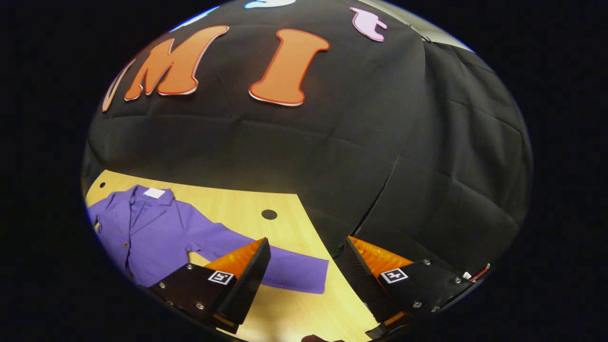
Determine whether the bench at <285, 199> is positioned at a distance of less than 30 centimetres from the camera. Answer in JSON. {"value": false}
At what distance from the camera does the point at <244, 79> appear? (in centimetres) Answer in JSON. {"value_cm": 30.6}
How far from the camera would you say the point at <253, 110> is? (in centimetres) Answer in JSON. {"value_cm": 37.5}
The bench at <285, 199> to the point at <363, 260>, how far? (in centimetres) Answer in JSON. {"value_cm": 52.1}
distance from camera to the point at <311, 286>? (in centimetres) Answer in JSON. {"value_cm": 24.7}
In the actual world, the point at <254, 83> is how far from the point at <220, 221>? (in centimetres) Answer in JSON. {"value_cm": 44.5}
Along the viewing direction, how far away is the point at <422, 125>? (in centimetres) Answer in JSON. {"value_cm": 45.8}
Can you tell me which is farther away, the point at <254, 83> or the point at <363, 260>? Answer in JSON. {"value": "point at <254, 83>"}
